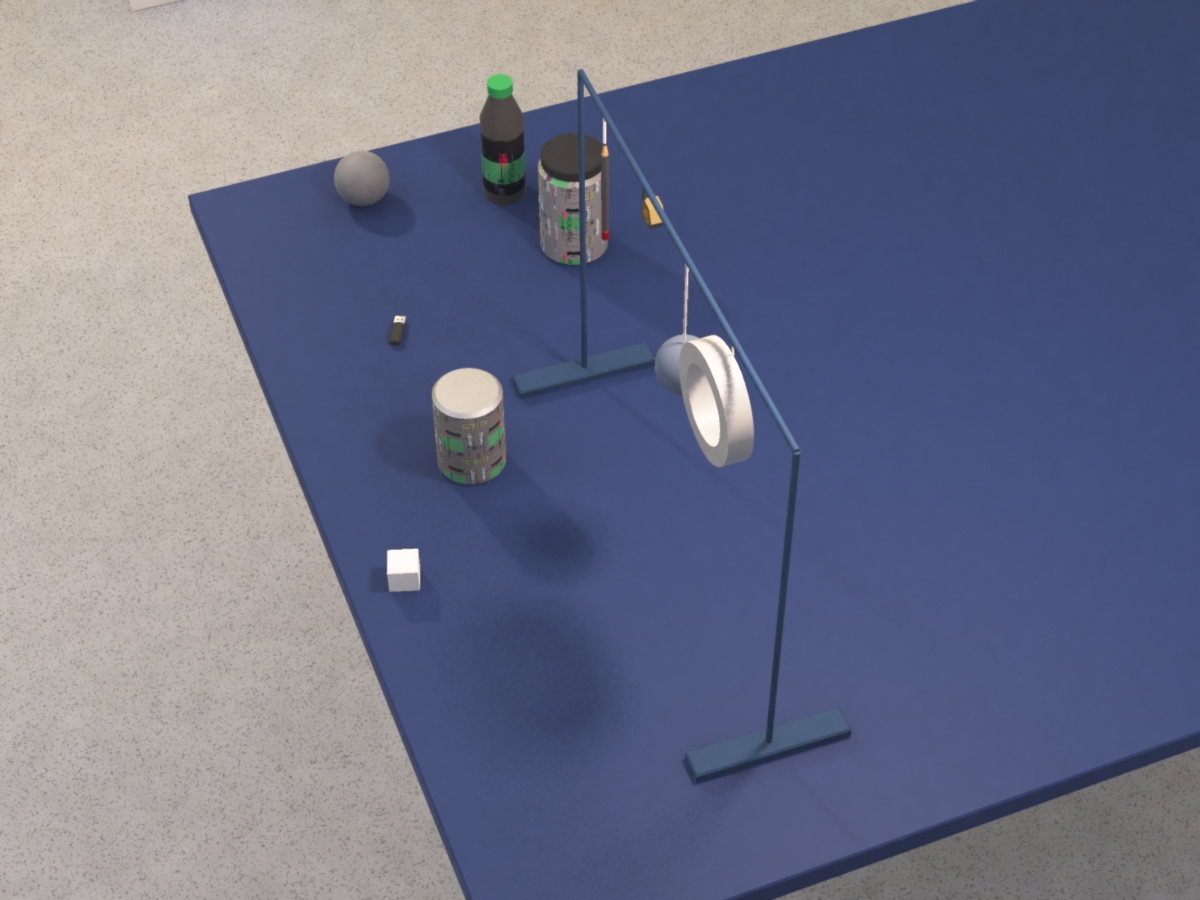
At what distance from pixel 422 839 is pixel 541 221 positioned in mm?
947

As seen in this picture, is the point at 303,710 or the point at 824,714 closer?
the point at 824,714

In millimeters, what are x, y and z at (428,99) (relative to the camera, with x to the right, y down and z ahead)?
(-332, -678, 4030)

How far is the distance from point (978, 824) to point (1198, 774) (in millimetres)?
1121

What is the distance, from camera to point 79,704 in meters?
3.060

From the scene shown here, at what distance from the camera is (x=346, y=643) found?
3135mm

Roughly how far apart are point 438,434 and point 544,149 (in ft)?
1.301

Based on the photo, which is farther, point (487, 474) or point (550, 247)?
point (550, 247)

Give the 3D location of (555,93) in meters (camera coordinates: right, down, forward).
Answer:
(-0.086, -0.691, 4.041)

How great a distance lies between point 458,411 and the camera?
2.153m

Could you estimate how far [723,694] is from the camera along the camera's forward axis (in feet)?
6.704

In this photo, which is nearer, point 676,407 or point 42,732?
point 676,407

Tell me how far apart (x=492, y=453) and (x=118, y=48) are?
2.263 meters

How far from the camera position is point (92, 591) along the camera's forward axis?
320.5 centimetres

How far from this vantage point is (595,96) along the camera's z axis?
2006mm

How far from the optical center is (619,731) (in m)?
2.014

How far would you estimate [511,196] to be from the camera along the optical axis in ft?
8.315
